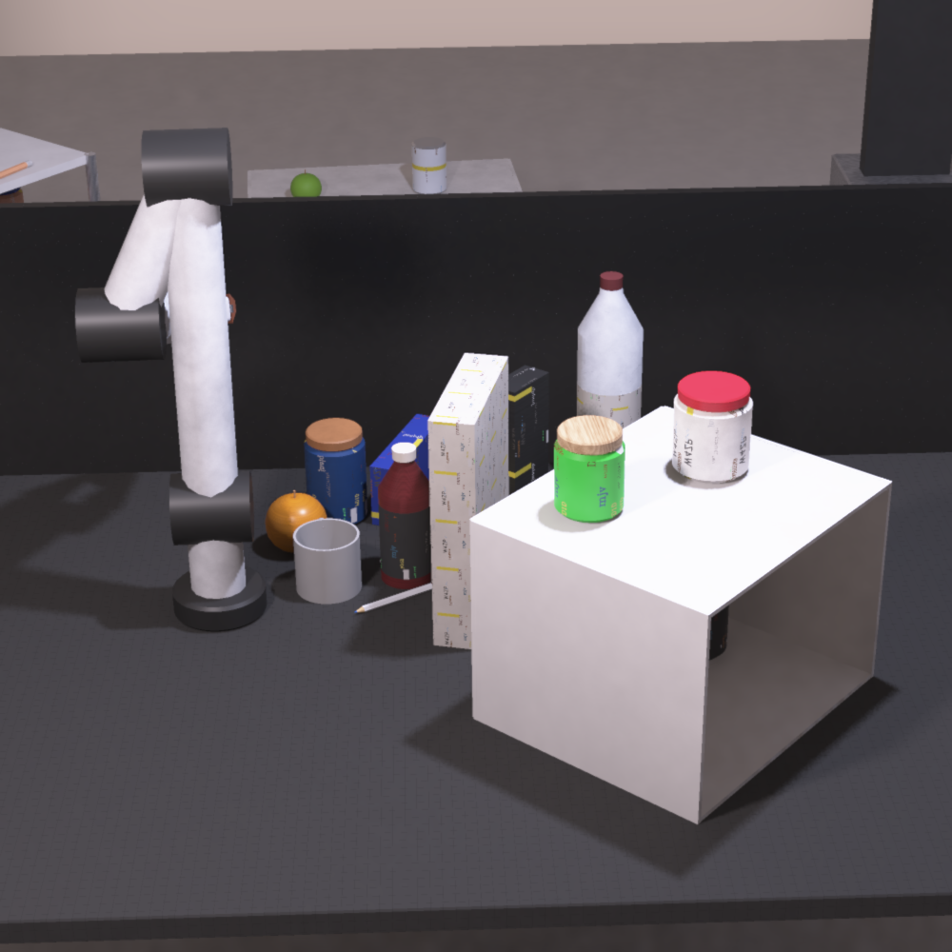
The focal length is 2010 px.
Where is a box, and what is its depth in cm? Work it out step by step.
Pixel: (465, 483)
Edges: (468, 353), (468, 648)
Apparent span = 648 - 353 = 295 px
Actual span: about 36.0 cm
Depth = focal length * actual span / apparent span = 2010 * 36.0 / 295 = 245.3 cm
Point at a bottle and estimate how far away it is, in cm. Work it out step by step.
Pixel: (405, 522)
Edges: (402, 443), (406, 588)
Apparent span = sqrt((406 - 402)^2 + (588 - 443)^2) = 145 px
Actual span: about 19.3 cm
Depth = focal length * actual span / apparent span = 2010 * 19.3 / 145 = 267.5 cm
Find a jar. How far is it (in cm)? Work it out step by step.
Pixel: (712, 426)
Edges: (709, 483), (715, 371)
Apparent span = sqrt((715 - 709)^2 + (483 - 371)^2) = 112 px
Actual span: about 12.7 cm
Depth = focal length * actual span / apparent span = 2010 * 12.7 / 112 = 227.9 cm
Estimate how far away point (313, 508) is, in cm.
263.3
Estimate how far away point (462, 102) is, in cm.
642.5
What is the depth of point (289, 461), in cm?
323.6
